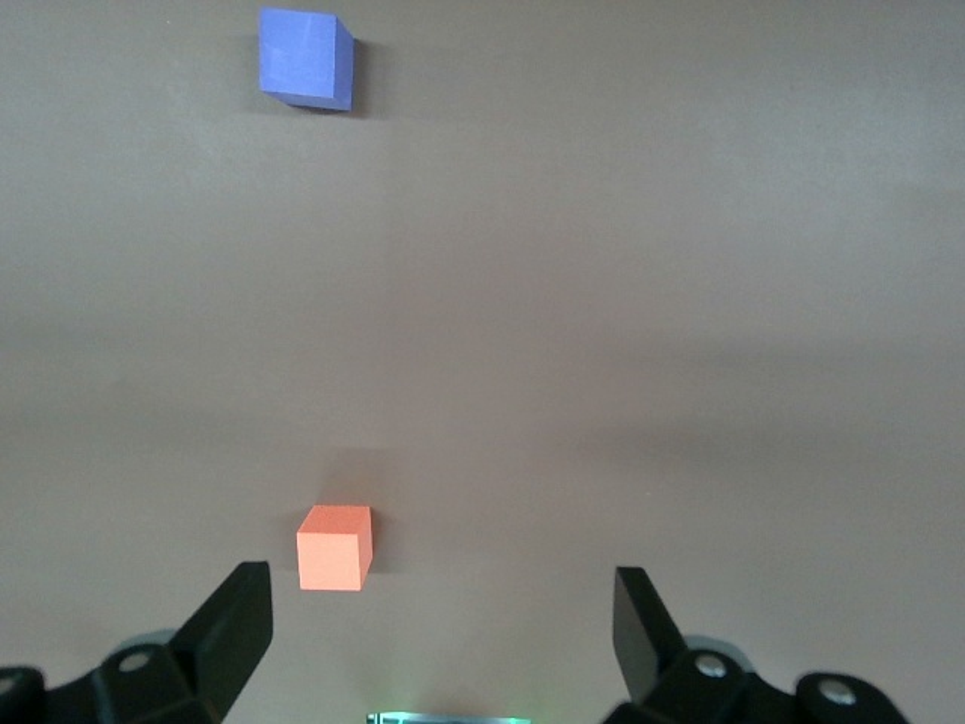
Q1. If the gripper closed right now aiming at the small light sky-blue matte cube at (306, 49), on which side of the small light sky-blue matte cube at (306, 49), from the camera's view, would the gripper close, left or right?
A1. right

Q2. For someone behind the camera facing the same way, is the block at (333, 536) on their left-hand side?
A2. yes

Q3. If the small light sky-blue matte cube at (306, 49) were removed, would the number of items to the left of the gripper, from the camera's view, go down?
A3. yes

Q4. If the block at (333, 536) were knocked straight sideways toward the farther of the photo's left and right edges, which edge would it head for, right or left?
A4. right

